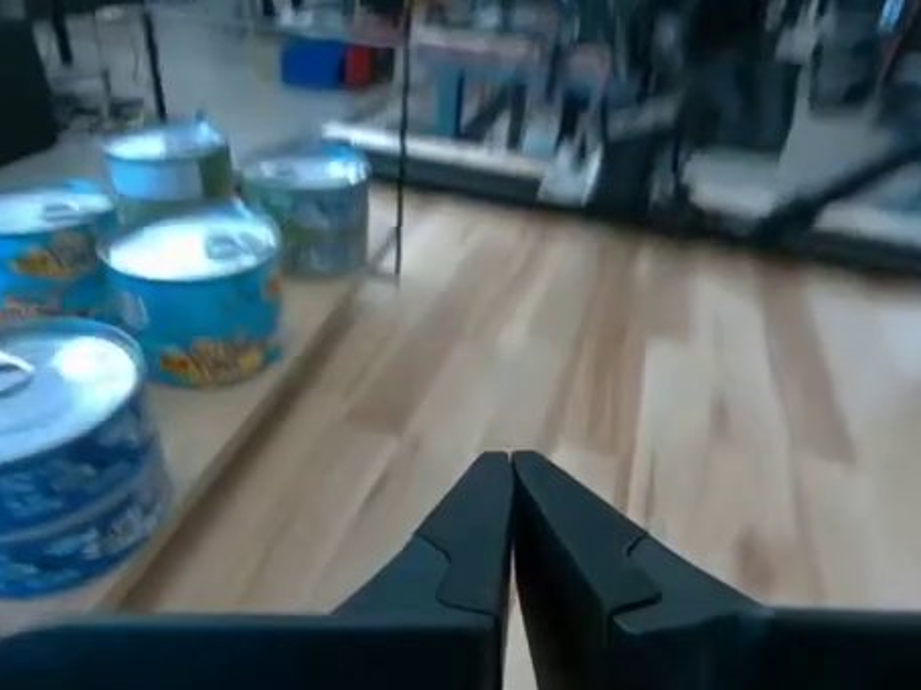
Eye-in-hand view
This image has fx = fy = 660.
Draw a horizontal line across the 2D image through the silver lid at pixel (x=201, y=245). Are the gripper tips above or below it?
Below.
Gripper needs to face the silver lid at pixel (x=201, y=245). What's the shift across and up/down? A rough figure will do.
137 millimetres left, 3 millimetres up.
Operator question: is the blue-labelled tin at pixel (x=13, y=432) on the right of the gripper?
No.
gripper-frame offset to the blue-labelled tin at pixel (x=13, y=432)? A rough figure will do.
151 millimetres left, 33 millimetres down, 90 millimetres forward.
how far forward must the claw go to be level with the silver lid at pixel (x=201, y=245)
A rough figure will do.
~228 millimetres.
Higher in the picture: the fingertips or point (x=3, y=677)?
The fingertips.
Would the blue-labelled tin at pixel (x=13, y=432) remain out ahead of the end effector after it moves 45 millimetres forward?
Yes.
